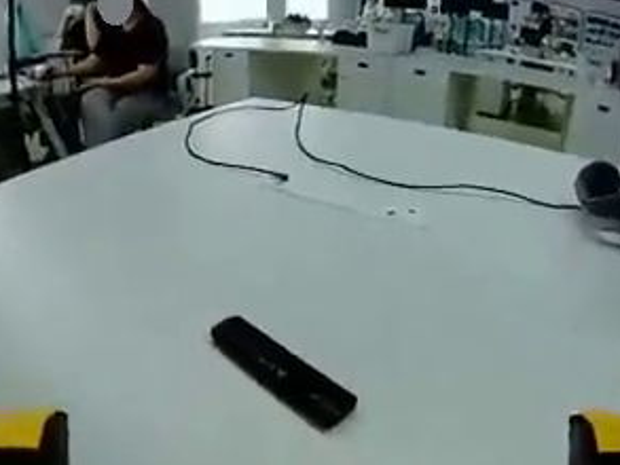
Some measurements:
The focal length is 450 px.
Q: How distant is pixel (180, 34) from the remote at (282, 370)?
A: 475.6 centimetres
Q: How distant is pixel (92, 322) from pixel (189, 5)?
A: 475.4 centimetres
Q: How distant is pixel (513, 375) from pixel (339, 381)?
A: 15.9 centimetres
Q: How distant is pixel (142, 191) from pixel (519, 30)?
A: 570.2 centimetres
Q: Compute the depth of pixel (519, 30) in camera coordinates.
A: 486.4 centimetres
